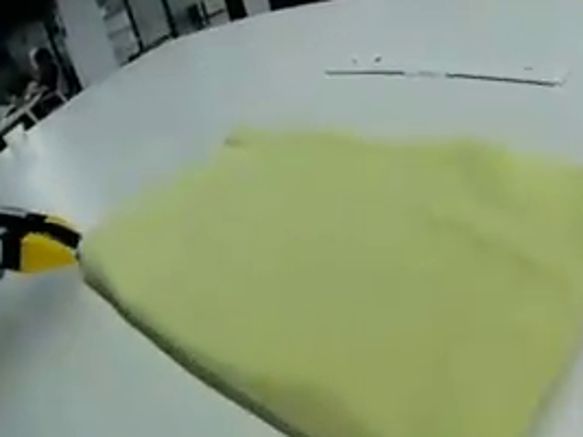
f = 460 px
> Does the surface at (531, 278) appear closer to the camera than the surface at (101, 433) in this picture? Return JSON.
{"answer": true}
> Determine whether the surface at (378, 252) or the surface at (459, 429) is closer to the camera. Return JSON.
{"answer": "surface at (459, 429)"}
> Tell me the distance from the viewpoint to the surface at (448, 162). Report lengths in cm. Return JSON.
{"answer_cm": 29.7}
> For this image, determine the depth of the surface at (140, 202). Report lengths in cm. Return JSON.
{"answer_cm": 43.8}
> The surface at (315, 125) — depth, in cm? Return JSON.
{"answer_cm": 43.8}
